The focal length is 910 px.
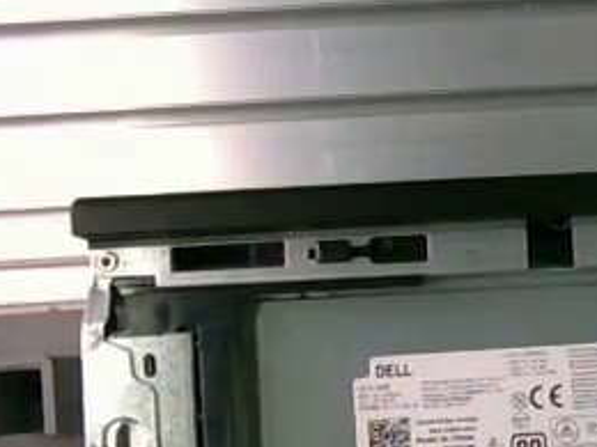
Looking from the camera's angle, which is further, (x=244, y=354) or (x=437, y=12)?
(x=437, y=12)

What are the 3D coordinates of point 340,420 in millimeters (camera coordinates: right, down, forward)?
(10, 48, 220)

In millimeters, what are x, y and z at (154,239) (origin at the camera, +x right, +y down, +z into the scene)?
(-33, 4, 224)

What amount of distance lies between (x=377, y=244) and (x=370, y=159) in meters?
0.18

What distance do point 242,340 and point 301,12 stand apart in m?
0.21

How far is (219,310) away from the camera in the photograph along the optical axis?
22.2 centimetres

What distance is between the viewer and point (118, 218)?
0.22m

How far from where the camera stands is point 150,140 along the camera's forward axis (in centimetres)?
40.6

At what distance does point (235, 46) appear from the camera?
0.41m

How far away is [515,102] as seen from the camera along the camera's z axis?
1.259 feet

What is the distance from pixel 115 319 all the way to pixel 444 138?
203 mm

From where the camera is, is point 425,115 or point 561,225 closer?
point 561,225

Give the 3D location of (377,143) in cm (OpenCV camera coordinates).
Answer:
(3.4, -3.3, 39.0)

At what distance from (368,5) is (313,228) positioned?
0.21 meters

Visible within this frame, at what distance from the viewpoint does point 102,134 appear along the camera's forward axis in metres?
0.41

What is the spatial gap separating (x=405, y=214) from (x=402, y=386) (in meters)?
0.04

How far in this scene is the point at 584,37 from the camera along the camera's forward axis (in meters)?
0.38

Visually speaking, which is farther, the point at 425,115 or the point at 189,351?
the point at 425,115

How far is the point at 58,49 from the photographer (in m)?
0.42

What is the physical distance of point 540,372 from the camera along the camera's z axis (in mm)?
214

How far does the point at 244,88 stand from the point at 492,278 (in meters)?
0.21
